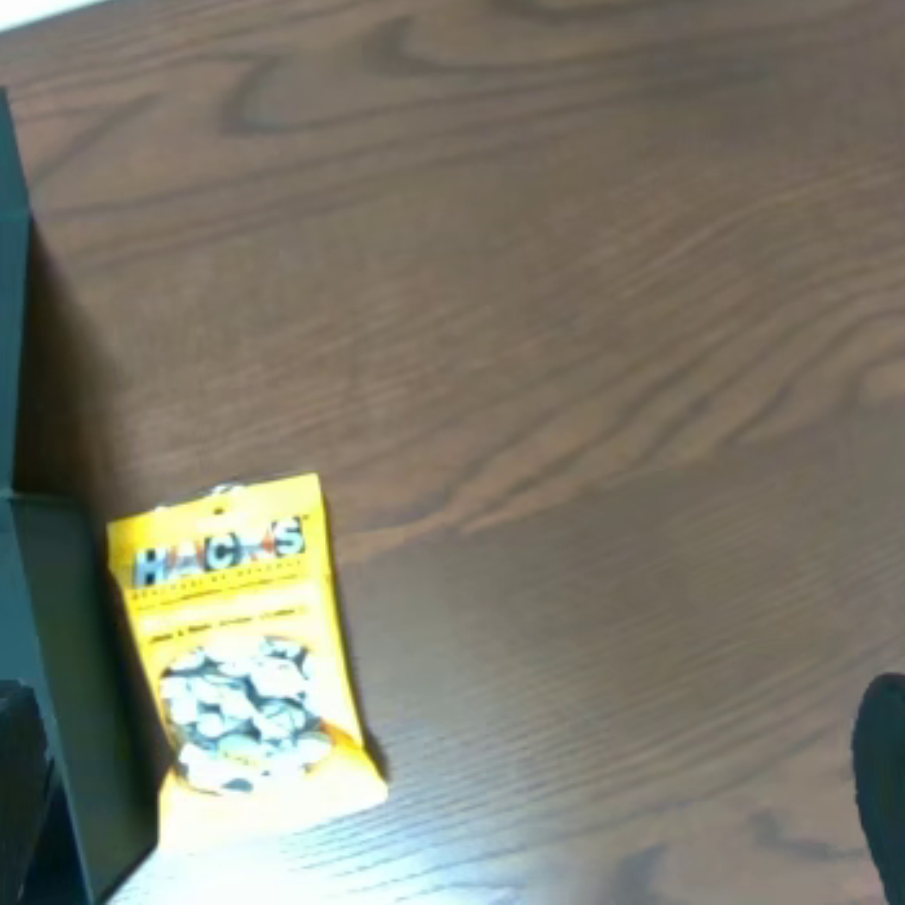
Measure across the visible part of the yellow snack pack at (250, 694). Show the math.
Actual span ≈ 17.3 cm
Endpoints: (213, 491), (276, 832)
Span in pixels = sqrt((276 - 213)^2 + (832 - 491)^2) = 347 px
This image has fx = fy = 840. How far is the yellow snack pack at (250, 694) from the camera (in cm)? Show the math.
Distance = focal length * actual span / span in pixels = 840 * 17.3 / 347 = 41.9 cm
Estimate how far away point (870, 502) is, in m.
0.44
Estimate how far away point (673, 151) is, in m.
0.46
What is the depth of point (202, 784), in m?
0.40
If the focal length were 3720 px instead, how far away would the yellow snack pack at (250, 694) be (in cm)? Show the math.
Distance = focal length * actual span / span in pixels = 3720 * 17.3 / 347 = 185.5 cm
